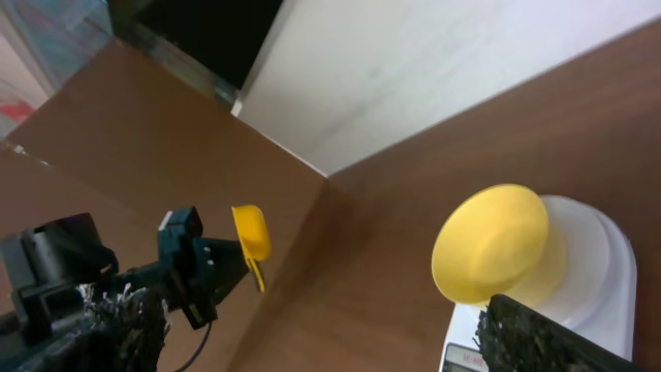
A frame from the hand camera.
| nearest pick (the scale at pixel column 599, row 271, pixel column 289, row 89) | scale at pixel column 599, row 271 |
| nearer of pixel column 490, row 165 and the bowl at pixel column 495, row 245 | bowl at pixel column 495, row 245 |
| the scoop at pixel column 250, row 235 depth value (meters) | 0.345 |
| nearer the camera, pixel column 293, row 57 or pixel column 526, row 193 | pixel column 526, row 193 |
